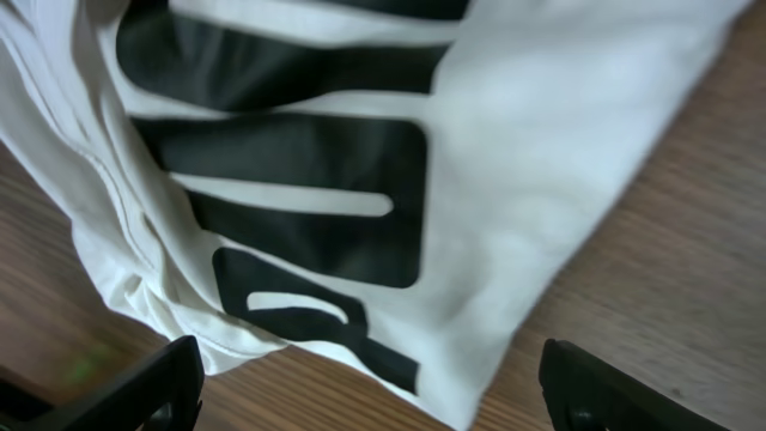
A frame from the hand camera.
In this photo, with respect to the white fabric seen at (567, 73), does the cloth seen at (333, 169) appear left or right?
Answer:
left
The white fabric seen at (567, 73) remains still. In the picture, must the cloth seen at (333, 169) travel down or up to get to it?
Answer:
up
